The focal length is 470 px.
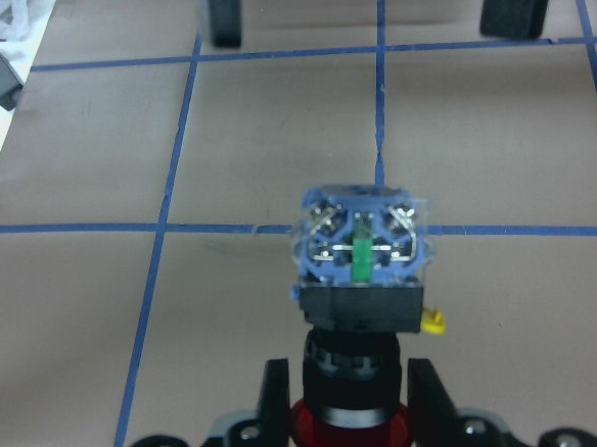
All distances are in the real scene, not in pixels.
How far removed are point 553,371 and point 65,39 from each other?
0.727 m

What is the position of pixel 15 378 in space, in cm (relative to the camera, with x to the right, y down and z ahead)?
(-28.7, 15.7, 49.0)

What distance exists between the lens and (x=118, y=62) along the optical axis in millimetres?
639

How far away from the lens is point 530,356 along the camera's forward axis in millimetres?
420

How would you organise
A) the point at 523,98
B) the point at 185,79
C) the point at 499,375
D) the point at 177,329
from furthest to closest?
the point at 185,79
the point at 523,98
the point at 177,329
the point at 499,375

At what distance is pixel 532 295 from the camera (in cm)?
44.0

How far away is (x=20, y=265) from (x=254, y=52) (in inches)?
14.80

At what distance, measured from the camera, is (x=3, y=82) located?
655mm

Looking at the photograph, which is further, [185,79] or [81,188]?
[185,79]

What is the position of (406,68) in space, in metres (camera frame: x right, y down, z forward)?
(0.129, -0.186, 0.561)

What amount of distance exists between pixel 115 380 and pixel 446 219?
0.368m

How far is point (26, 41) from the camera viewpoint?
703 millimetres

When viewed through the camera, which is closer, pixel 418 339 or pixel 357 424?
pixel 357 424

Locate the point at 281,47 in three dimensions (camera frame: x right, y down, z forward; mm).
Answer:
(-22, -226, 603)

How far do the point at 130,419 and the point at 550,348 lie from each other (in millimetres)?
394

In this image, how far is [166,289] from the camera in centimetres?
50.1

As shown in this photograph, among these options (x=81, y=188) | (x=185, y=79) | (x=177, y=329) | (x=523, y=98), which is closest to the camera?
(x=177, y=329)

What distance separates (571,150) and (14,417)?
62.8cm

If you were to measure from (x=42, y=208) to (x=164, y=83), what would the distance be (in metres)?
0.213

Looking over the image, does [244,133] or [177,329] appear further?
[244,133]

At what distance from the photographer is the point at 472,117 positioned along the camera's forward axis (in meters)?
0.522

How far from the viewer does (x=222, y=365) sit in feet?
1.512

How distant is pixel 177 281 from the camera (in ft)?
1.648
